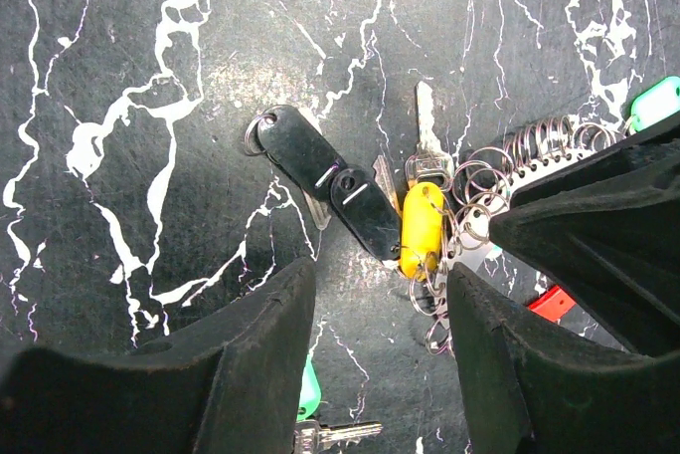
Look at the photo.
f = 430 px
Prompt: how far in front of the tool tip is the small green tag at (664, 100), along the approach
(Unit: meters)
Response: 0.136

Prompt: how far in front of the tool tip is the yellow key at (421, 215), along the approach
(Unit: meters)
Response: 0.048

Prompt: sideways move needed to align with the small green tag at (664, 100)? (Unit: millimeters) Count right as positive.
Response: +169

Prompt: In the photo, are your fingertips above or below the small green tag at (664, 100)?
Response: Below

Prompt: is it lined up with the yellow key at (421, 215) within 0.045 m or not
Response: Yes

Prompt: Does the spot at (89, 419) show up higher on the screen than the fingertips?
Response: No

